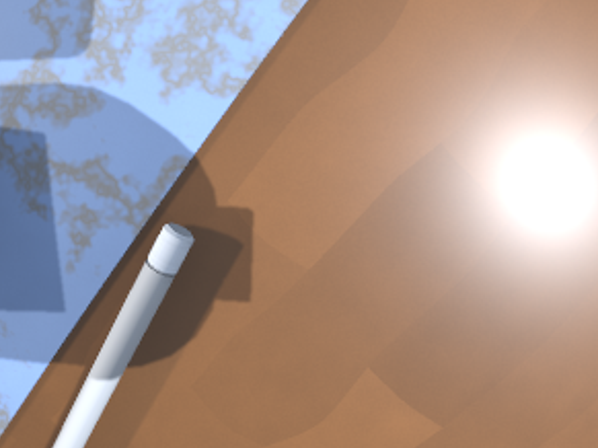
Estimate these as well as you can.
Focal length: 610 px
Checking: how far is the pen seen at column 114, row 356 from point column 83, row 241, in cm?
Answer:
3.7 centimetres
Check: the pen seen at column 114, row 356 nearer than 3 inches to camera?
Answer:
nope
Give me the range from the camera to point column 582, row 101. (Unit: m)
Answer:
0.162 metres
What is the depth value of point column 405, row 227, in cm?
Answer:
17.3 centimetres
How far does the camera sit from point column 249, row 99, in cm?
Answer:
16.9 centimetres
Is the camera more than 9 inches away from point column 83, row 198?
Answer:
nope
